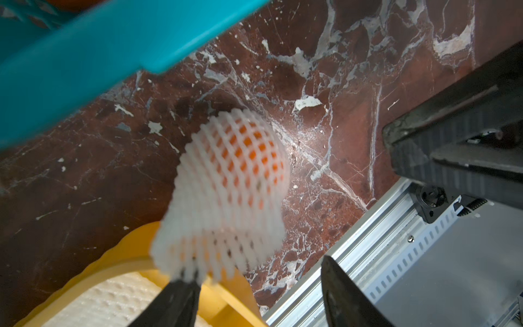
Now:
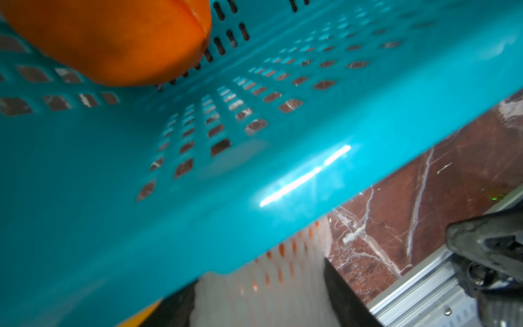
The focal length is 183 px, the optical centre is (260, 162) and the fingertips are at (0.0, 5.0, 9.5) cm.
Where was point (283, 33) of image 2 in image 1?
out of view
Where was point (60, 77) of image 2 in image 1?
out of view
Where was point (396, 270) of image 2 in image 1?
[362, 204]
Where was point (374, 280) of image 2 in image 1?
[344, 215]
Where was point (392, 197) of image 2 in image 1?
[350, 134]
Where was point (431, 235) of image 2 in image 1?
[389, 169]
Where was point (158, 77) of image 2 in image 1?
out of view
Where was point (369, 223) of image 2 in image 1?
[332, 159]
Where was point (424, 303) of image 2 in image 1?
[390, 234]
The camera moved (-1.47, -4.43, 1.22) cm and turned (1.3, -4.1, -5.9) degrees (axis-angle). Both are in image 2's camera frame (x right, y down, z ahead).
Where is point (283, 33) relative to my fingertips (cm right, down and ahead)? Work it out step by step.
Same point in image 1: out of view, so can't triangulate
Depth ≈ 12.0 cm
Right of the camera ≈ 1.5 cm
Down from the camera ≈ -7.9 cm
From the fingertips = (right, down, depth) - fingertips = (1.5, -7.9, 12.0) - (0.0, 5.0, 9.5) = (1.5, -12.9, 2.5) cm
Between the fingers? no
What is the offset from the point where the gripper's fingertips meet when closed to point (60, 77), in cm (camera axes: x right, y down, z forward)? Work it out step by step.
Same point in image 1: out of view, so can't triangulate
Depth ≈ 7.7 cm
Right of the camera ≈ -8.4 cm
Down from the camera ≈ -3.4 cm
From the fingertips = (right, down, depth) - fingertips = (-8.4, -3.4, 7.7) - (0.0, 5.0, 9.5) = (-8.4, -8.4, -1.8) cm
Between the fingers? no
